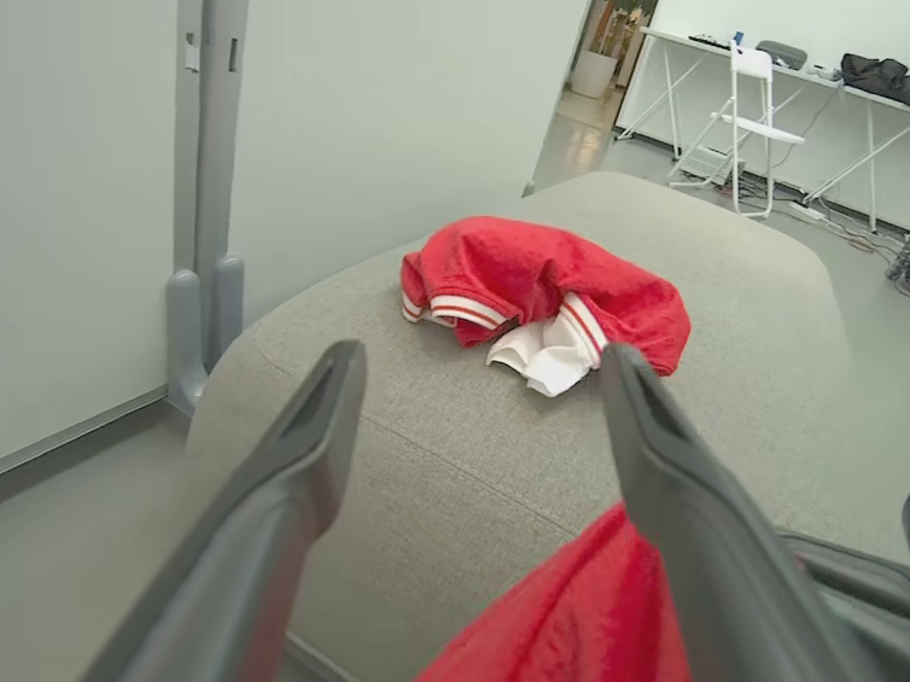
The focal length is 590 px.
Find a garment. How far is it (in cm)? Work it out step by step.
Location: (500, 270)
Opposite edges: (512, 366), (579, 237)
Apparent size = √((579 − 512)² + (366 − 237)²) = 145 px
Actual size ≈ 11.4 cm
Depth = focal length × actual size ÷ apparent size = 590 × 11.4 ÷ 145 = 46.4 cm
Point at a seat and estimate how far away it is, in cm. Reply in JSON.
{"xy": [747, 62], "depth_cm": 293.1}
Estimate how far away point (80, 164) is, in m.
0.532
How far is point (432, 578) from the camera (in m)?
0.382
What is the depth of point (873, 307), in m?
2.184
